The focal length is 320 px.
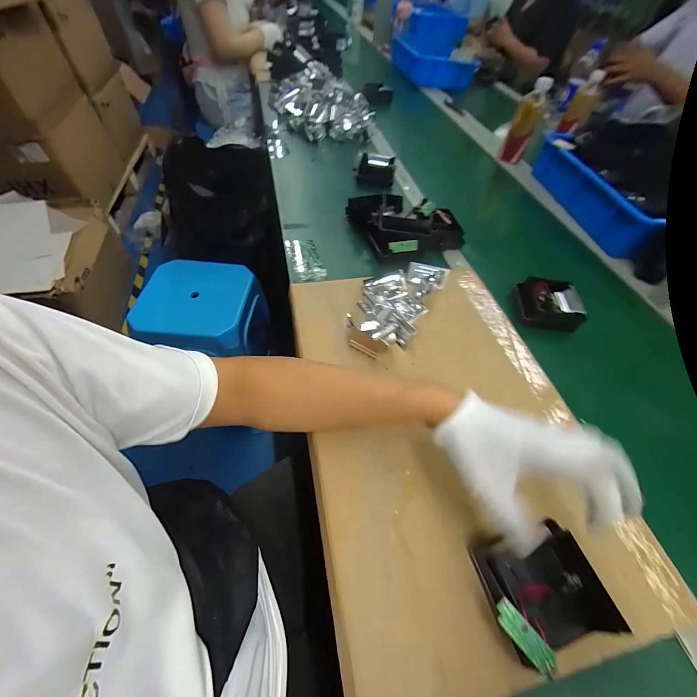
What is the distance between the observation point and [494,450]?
273mm

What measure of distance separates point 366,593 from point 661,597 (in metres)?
0.286

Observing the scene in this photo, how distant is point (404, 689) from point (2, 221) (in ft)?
6.756

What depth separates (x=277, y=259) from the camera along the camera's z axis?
107.8cm

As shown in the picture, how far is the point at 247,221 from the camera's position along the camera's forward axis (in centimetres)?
101.1

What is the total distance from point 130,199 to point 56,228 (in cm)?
98.3

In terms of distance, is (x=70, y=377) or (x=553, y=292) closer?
(x=70, y=377)

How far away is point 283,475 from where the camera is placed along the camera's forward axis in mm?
560

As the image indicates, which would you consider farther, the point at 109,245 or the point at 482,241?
the point at 109,245

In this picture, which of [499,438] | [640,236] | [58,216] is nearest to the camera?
[499,438]

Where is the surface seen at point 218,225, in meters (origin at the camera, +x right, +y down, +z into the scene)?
(-0.433, -0.411, 1.056)

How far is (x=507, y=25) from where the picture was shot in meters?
1.757

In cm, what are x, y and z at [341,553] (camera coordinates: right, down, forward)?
(-0.8, 20.8, 32.1)

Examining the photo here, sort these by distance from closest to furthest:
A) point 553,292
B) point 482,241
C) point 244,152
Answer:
point 553,292
point 244,152
point 482,241

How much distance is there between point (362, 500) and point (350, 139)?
99.1 cm

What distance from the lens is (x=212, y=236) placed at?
1.106 meters

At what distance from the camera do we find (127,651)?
21.5 centimetres

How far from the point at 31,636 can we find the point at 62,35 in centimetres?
257.8

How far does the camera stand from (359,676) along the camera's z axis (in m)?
0.262

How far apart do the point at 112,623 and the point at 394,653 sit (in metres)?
0.219

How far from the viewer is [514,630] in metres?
0.253

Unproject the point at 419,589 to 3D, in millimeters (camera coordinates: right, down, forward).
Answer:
(68, 229, 300)

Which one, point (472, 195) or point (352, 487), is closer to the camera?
point (352, 487)
